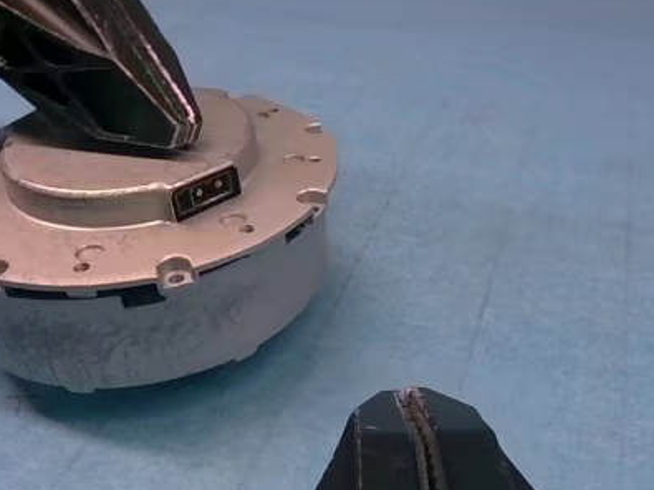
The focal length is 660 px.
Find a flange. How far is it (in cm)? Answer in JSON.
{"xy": [101, 270], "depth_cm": 12.7}
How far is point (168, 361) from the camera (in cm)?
14.0
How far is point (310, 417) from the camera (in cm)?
15.2
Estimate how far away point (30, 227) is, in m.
0.14
